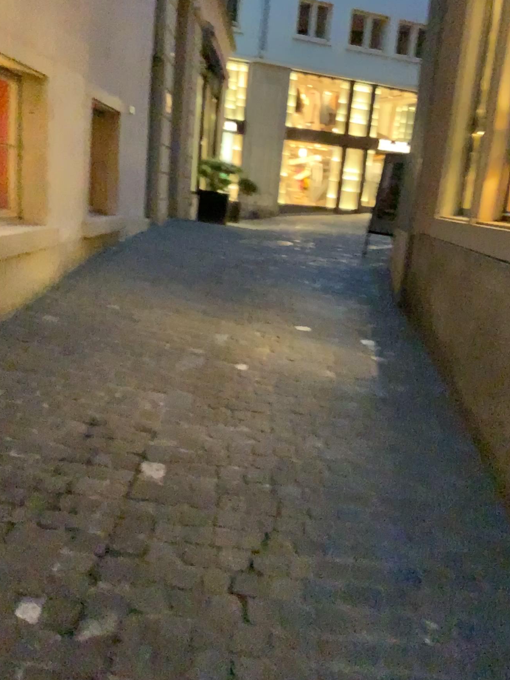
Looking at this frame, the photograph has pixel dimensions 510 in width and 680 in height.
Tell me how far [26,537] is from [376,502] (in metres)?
1.22

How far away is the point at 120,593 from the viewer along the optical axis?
183cm

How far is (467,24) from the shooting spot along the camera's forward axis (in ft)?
14.1

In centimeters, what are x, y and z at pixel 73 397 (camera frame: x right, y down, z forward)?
(-86, 27, 298)

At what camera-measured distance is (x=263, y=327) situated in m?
4.28

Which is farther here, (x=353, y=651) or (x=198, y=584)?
(x=198, y=584)

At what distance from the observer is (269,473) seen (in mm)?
2498

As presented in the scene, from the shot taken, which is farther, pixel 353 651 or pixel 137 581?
pixel 137 581

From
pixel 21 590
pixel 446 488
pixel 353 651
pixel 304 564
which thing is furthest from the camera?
pixel 446 488

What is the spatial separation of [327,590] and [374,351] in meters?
2.26

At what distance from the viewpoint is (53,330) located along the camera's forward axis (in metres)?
3.79

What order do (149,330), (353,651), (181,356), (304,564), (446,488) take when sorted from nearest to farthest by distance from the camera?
(353,651) < (304,564) < (446,488) < (181,356) < (149,330)

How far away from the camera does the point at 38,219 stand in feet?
15.6

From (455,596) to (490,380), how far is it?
994mm

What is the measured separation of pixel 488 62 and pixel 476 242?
153 centimetres

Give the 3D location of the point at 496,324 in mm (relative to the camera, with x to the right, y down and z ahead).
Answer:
(1006, -63, 2578)

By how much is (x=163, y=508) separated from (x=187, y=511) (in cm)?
8

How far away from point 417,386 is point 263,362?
0.89m

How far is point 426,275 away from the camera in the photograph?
4123 mm

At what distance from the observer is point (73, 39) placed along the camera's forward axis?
484cm

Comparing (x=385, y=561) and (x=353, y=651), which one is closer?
(x=353, y=651)

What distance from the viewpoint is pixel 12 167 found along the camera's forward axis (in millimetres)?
4466

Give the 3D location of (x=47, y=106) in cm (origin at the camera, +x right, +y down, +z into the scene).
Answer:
(-154, -173, 456)
